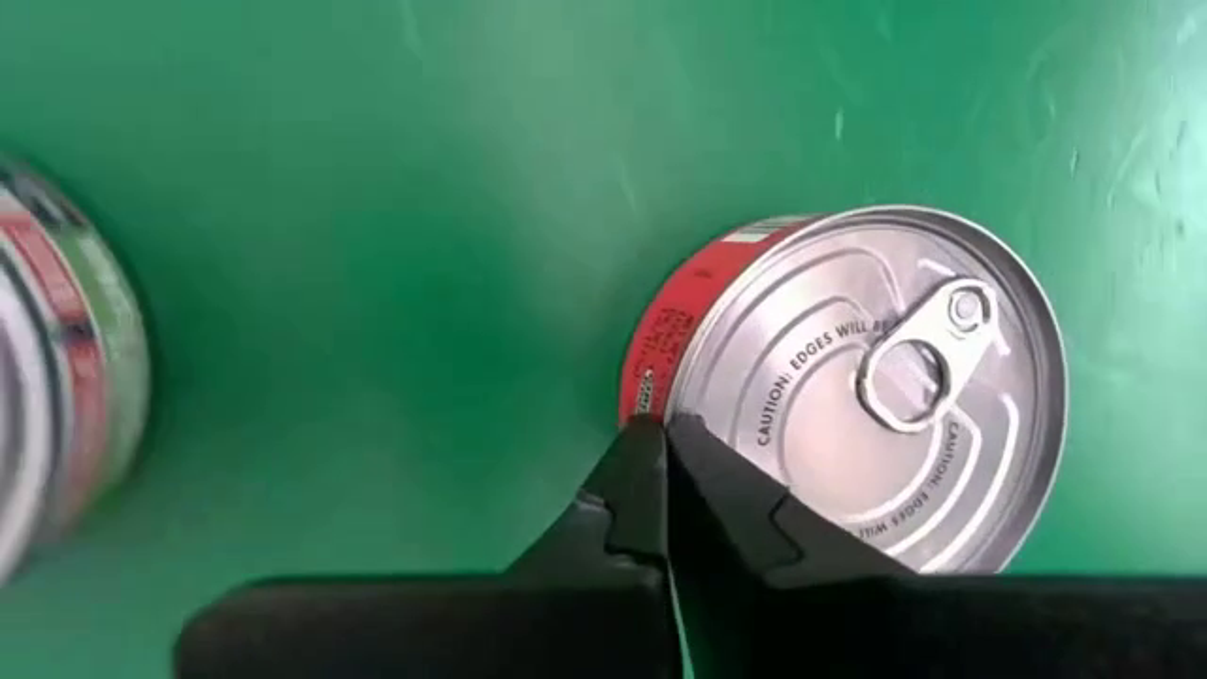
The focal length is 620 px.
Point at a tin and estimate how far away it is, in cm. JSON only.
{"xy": [849, 332], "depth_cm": 11.0}
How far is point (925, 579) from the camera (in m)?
0.035
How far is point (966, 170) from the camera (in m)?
0.139
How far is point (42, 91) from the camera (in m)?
0.098
